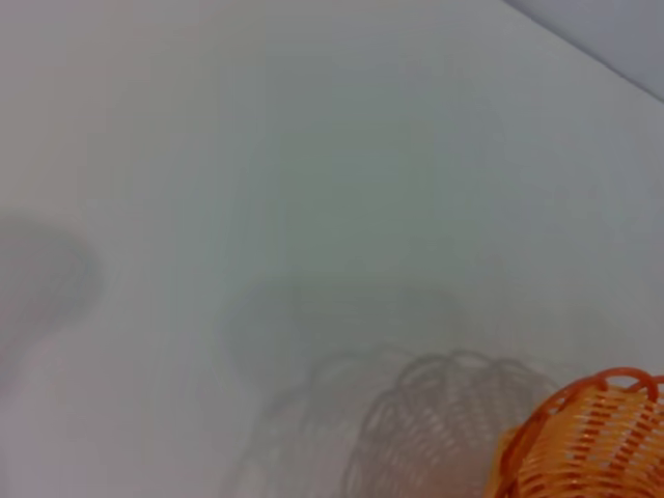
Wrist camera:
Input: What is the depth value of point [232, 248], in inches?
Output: Approximately 9.4 inches
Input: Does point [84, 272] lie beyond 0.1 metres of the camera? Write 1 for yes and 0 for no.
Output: 1
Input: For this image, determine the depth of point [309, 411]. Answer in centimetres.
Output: Approximately 23.9 centimetres
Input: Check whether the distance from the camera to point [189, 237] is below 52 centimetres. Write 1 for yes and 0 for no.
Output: 1
